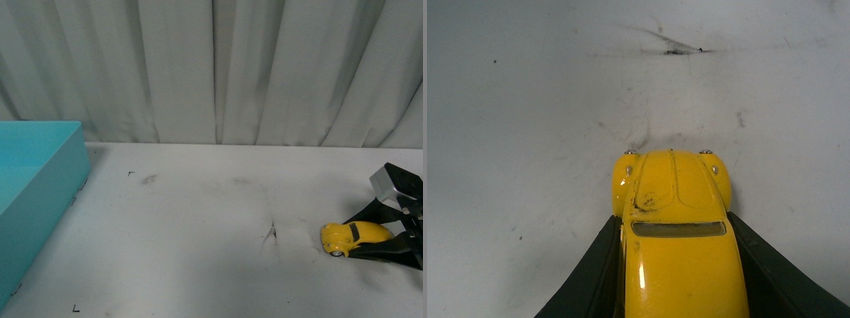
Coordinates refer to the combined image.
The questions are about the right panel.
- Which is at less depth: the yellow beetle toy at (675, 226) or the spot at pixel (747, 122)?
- Going with the yellow beetle toy at (675, 226).
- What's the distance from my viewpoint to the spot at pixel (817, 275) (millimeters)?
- Maybe 112 mm.
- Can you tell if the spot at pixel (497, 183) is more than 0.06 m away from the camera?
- yes
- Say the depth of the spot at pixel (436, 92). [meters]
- Its depth is about 0.136 m.
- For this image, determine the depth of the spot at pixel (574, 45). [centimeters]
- Roughly 15.3 cm from the viewpoint.
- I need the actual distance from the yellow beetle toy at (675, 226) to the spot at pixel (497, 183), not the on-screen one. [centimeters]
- roughly 8.3 cm
